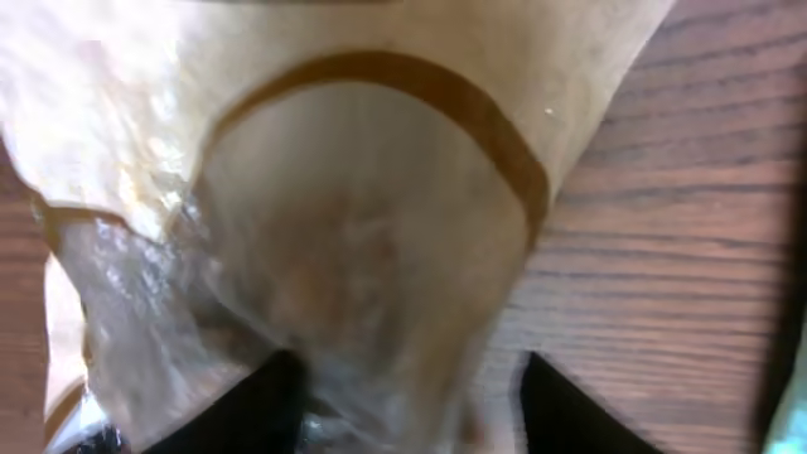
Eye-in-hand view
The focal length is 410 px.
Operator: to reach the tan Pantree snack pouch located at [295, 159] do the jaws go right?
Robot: No
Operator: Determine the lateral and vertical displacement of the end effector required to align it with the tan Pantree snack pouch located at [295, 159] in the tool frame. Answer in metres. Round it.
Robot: 0.03 left and 0.04 up
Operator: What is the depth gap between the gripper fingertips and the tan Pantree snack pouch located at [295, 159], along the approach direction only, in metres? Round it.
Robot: 0.03
